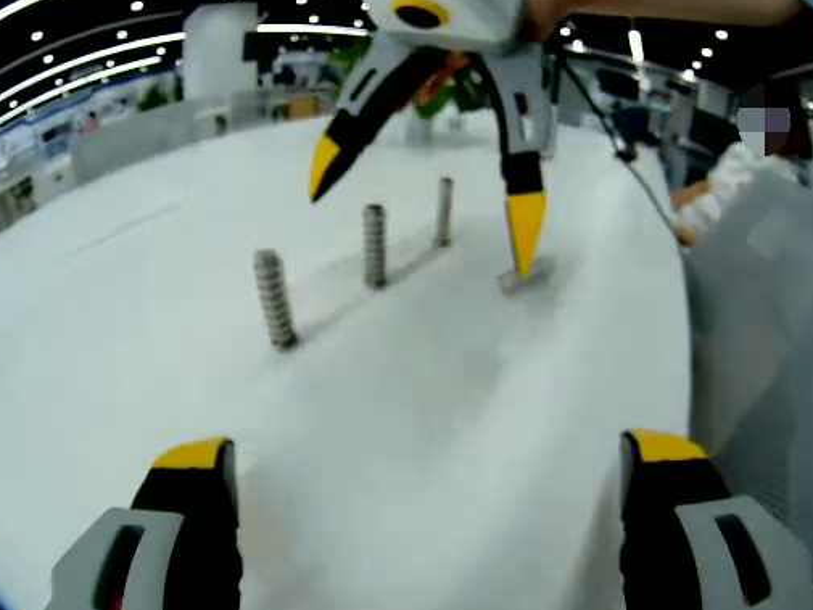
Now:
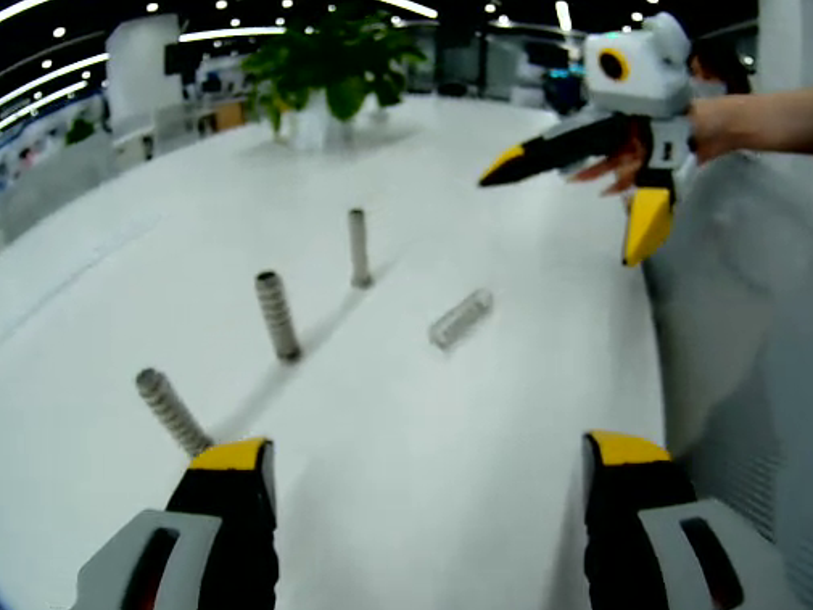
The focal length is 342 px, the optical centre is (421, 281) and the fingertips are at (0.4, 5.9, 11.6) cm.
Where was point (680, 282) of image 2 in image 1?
[719, 312]
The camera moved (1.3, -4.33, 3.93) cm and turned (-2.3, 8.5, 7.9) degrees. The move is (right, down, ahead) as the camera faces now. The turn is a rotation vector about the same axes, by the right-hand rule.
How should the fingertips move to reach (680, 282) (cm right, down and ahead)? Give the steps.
Same point in image 1: (719, 312)
Lens distortion: too large to triangulate
Depth by eye ≈ 23.0 cm
Right of the camera ≈ 21.9 cm
Down from the camera ≈ 0.1 cm
From the fingertips = (right, down, depth) - fingertips = (21.9, 0.1, 23.0) - (0.4, 5.9, 11.6) = (21.5, -5.8, 11.4) cm
Would closing now pinch that exact spot? no
